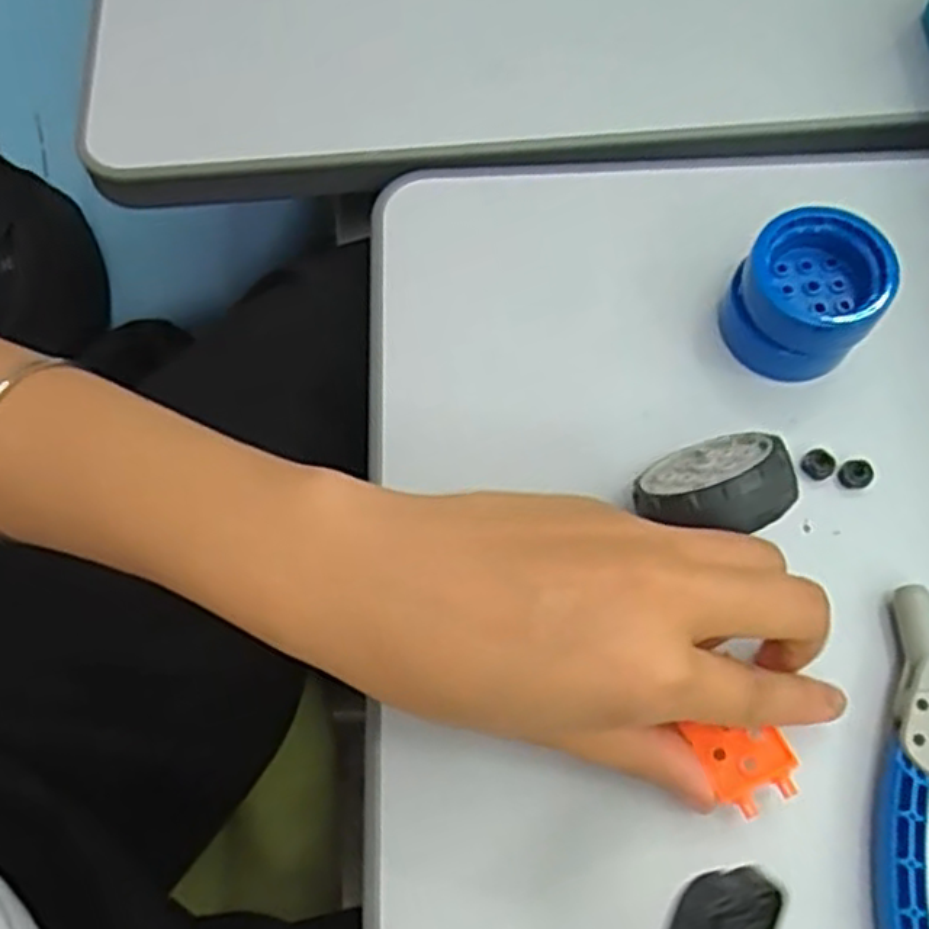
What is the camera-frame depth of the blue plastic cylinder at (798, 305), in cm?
33.1
